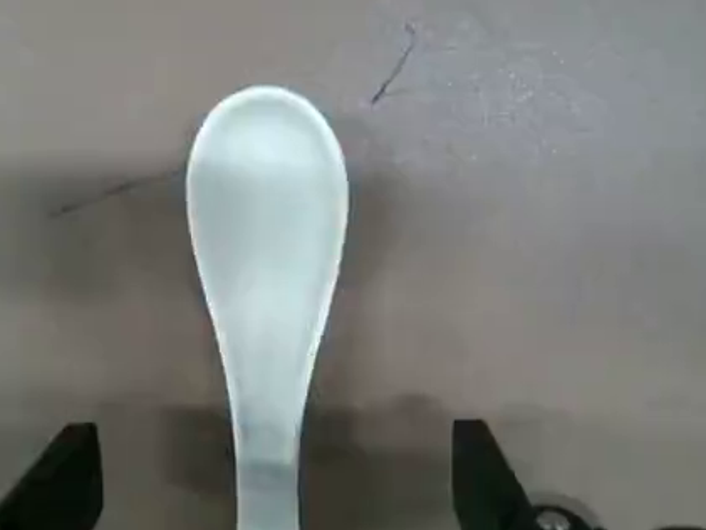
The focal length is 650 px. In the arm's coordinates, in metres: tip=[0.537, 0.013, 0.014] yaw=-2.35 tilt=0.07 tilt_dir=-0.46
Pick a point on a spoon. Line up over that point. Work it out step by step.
Spoon: pixel (267, 235)
Going straight down, the gripper lands at: (281, 431)
Offset right in the picture ≈ -0.001 m
Offset up in the picture ≈ 0.048 m
Picture right, in the arm's axes = (cos(yaw), sin(yaw)) = (cos(-2.35), sin(-2.35)) = (-0.703, -0.711)
Picture up, in the arm's axes = (-sin(yaw), cos(yaw)) = (0.711, -0.703)
Move = offset right · picture right + offset up · picture up = -0.001 · (-0.703, -0.711) + 0.048 · (0.711, -0.703) = (0.035, -0.033) m
New position = tip + move = (0.537, 0.013) + (0.035, -0.033) = (0.572, -0.020) m
Distance to move = √(0.035² + (-0.033)²) = 0.048 m
Already lined up (within 0.02 m)? 0.048 ≥ 0.02, so no
